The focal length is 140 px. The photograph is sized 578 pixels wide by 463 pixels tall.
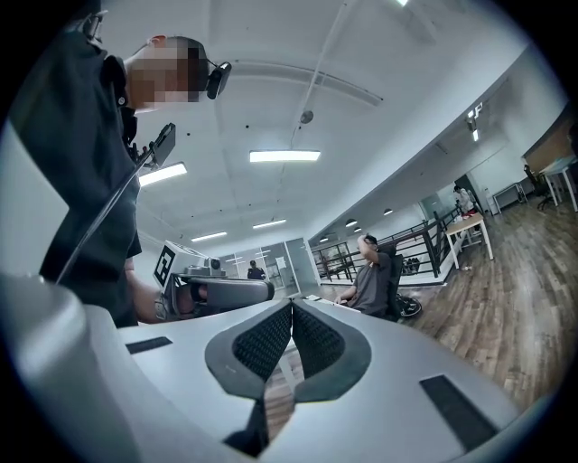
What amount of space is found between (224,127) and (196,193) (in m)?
2.086

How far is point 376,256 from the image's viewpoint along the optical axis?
122.8 centimetres

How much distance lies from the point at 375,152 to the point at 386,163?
36.9 cm

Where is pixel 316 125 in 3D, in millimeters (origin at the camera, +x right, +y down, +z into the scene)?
(513, -2186, 2402)

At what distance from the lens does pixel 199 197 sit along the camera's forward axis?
3393 millimetres

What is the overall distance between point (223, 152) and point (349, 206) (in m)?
3.295

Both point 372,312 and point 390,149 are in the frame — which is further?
point 390,149

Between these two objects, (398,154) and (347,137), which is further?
(347,137)

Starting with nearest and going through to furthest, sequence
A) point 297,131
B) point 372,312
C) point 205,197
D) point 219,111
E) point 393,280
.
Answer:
point 372,312, point 393,280, point 219,111, point 297,131, point 205,197

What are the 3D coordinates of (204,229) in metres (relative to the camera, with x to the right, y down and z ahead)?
(-3.531, -0.038, 4.957)

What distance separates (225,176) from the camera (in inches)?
121.56

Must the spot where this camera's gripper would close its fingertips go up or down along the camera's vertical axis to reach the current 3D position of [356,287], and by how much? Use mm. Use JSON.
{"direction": "down", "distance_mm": 601}

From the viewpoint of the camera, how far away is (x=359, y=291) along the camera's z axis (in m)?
1.248

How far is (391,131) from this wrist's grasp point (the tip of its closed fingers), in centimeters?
318.0

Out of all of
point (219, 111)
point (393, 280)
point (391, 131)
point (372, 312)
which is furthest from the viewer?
point (391, 131)

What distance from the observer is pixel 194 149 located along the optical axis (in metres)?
2.081

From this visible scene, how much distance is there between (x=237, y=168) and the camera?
298.6cm

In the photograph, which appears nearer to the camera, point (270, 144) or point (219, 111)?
point (219, 111)

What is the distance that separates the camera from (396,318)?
92.5 centimetres

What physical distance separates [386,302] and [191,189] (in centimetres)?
437.9

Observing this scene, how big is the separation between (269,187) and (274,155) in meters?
2.151

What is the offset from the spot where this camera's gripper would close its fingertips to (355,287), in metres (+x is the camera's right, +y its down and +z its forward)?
(0.736, 0.601, 1.309)

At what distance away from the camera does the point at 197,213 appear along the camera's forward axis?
4.019 meters

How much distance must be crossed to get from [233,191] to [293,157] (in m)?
2.344

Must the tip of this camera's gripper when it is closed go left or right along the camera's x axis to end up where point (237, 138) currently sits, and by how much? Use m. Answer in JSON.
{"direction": "left", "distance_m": 1.058}

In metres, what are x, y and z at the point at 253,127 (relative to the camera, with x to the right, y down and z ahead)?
(-0.722, -1.915, 2.149)

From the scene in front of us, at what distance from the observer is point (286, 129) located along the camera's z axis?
238.4 centimetres
